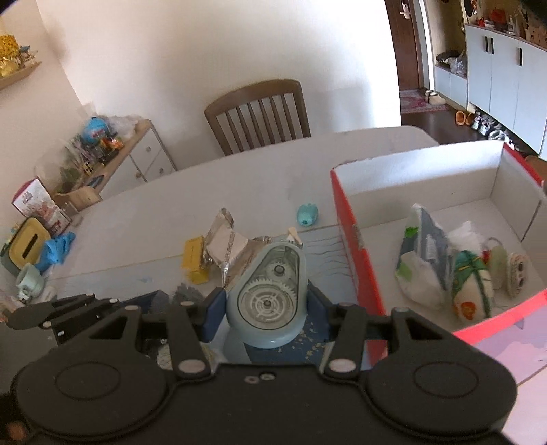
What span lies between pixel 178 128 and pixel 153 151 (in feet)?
0.60

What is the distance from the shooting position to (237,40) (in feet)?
2.88

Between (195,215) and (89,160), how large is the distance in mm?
885

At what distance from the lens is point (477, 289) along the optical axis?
0.17 m

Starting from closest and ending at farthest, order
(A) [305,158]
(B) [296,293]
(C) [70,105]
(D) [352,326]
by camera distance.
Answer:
1. (D) [352,326]
2. (B) [296,293]
3. (A) [305,158]
4. (C) [70,105]

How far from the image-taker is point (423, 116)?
6.307 feet

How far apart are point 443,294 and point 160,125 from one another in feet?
4.46

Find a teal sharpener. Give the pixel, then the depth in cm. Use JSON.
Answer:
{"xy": [306, 215], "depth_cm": 37.0}

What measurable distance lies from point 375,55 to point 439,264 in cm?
116.3

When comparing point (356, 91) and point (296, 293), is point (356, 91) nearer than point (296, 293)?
No

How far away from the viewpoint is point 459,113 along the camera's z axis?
1.69 metres

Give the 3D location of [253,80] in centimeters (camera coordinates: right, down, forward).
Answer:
(-6.8, -70.8, 102.8)

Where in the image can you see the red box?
(355, 246)

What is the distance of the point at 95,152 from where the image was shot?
93.9 cm

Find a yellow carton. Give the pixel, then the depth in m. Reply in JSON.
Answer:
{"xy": [194, 259], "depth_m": 0.357}

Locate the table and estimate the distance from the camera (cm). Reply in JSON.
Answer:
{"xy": [239, 191], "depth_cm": 49.4}

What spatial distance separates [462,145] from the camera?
24.3 centimetres

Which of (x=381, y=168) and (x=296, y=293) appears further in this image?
(x=381, y=168)

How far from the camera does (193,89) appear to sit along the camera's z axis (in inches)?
40.97

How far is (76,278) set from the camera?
47.8 centimetres

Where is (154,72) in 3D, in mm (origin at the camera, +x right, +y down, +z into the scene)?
(-542, -768, 947)

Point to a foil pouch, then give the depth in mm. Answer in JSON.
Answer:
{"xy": [222, 246], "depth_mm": 338}
